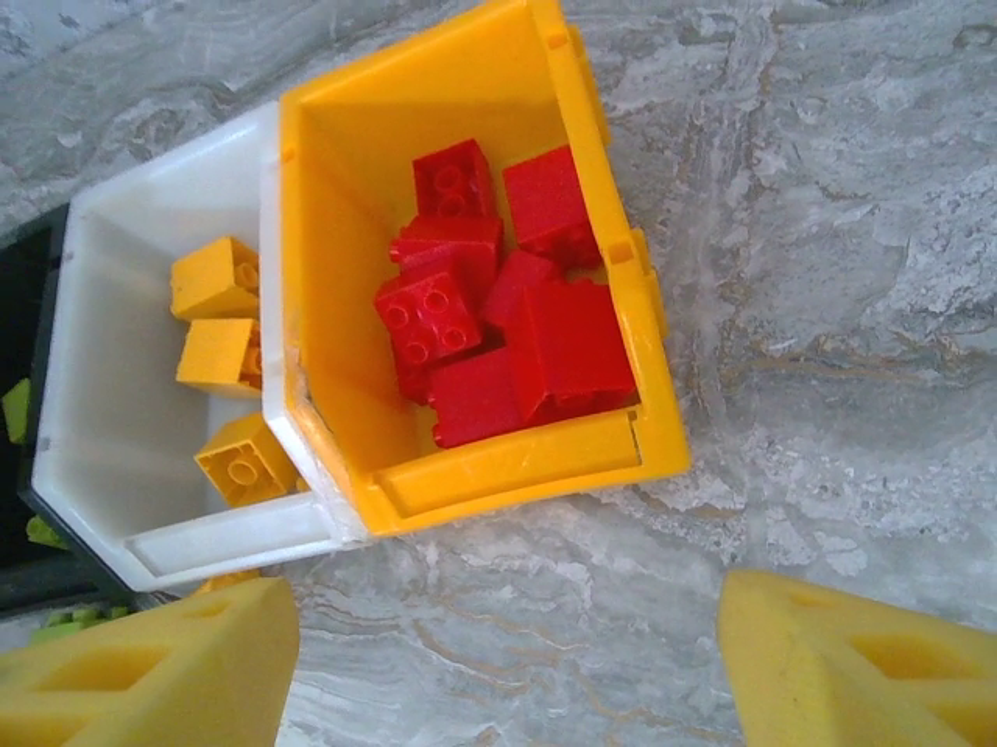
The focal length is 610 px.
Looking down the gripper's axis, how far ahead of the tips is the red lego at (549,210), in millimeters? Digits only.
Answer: 176
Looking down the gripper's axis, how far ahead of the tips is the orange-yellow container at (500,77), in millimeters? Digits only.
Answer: 206
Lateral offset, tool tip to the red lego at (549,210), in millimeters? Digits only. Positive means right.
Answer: 19
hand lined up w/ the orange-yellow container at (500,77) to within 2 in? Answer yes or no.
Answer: no
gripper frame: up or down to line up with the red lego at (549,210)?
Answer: up
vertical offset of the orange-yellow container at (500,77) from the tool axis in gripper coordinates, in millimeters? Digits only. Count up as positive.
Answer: 76
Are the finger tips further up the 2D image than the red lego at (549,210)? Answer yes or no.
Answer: no
